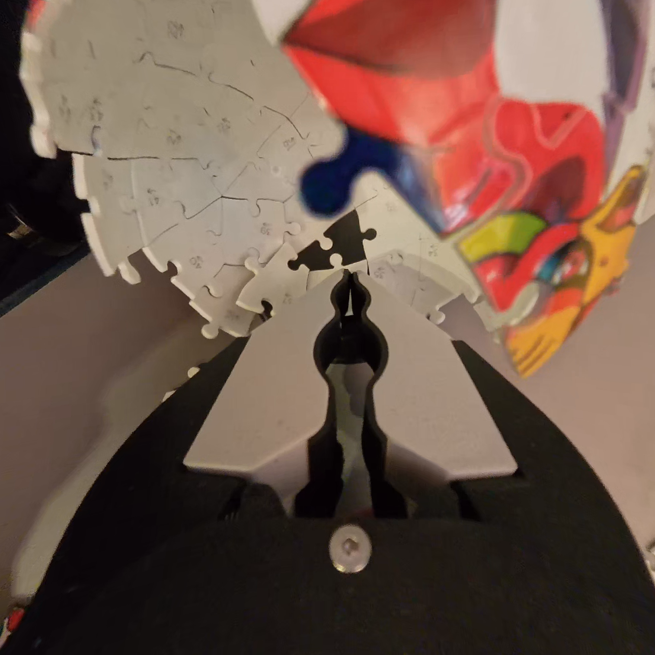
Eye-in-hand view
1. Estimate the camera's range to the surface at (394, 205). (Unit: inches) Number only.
5.6
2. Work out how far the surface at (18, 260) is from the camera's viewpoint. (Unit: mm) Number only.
171
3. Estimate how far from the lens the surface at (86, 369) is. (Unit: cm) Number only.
16.6
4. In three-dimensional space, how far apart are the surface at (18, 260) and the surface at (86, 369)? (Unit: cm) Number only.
6.2
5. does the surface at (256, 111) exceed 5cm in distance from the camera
yes
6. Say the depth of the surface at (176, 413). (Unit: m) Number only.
0.077
